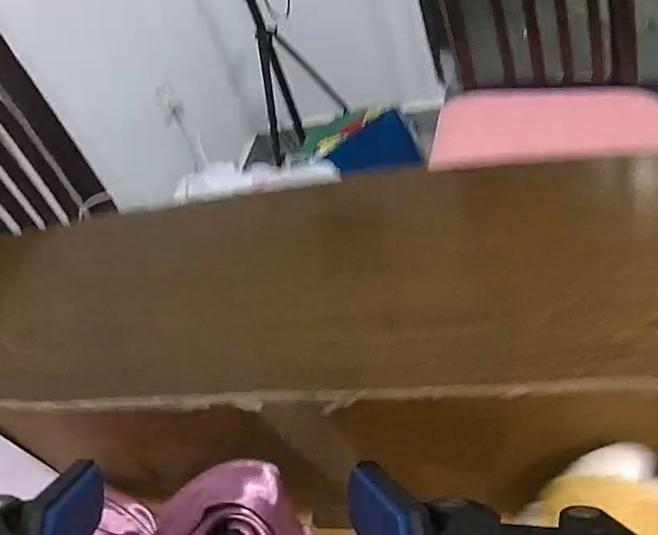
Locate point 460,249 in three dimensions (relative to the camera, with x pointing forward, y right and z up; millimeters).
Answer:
(306, 67, 10)

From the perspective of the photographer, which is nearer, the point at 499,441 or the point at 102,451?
the point at 499,441

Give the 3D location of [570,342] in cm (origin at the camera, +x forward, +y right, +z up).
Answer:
(24.8, 10.6, -3.0)

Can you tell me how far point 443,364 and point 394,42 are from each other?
1.519 meters

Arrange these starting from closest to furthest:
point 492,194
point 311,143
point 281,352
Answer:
point 281,352
point 492,194
point 311,143

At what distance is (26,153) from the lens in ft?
2.733

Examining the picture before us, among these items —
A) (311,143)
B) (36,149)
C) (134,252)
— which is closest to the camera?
(134,252)

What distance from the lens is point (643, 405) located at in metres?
0.151

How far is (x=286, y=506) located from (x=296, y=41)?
159.6 cm

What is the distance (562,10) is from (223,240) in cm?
75.6

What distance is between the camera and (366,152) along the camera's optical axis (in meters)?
1.341

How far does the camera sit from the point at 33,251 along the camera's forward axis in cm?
43.0

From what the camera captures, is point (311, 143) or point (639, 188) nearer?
point (639, 188)

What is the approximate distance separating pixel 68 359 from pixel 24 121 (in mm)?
660

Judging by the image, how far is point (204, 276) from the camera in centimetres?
34.5

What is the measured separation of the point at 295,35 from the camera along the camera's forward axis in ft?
5.223

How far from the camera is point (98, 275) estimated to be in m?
0.379

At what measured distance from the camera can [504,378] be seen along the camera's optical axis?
244 millimetres

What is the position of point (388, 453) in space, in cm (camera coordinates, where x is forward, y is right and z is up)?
(18.3, 2.0, -5.7)

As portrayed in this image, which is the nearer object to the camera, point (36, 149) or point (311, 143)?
point (36, 149)

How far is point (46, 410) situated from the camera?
201 millimetres

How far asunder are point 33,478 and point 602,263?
0.916ft

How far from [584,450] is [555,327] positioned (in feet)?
0.320
